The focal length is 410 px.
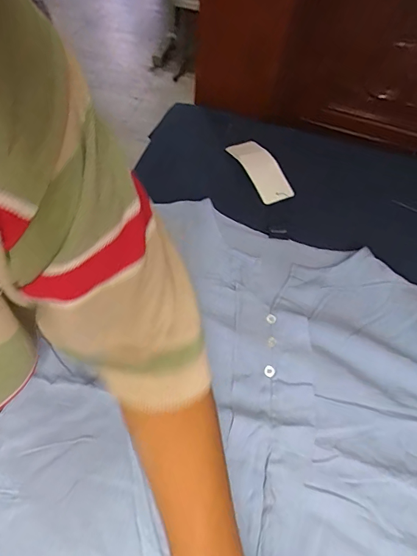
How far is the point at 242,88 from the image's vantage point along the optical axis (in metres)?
0.88

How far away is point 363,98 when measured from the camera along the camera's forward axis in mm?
623

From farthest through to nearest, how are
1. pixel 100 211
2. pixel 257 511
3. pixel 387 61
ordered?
1. pixel 387 61
2. pixel 257 511
3. pixel 100 211

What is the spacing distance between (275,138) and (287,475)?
0.49m

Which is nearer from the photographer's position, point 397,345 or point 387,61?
point 397,345

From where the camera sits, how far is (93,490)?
0.35 metres

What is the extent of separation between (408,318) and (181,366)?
30.0 centimetres

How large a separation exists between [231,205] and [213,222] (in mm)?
42

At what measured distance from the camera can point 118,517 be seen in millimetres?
339

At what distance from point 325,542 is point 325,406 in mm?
113

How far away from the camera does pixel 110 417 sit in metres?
0.38

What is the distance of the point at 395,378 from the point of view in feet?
1.37

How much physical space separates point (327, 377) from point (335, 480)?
0.310ft

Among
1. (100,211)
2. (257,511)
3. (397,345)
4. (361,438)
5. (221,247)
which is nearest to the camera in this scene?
(100,211)

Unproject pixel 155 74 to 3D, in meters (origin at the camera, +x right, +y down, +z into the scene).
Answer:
(-0.326, -1.260, 2.528)

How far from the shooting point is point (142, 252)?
232mm

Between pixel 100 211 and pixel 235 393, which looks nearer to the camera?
pixel 100 211

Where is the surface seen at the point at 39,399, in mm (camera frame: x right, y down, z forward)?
(-157, 113, 380)

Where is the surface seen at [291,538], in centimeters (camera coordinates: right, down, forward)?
(6.8, 21.6, 33.9)

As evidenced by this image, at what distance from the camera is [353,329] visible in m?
0.44

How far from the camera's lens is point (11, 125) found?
0.16 meters

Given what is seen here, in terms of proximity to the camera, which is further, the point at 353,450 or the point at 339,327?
the point at 339,327

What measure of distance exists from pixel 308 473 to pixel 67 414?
226 mm
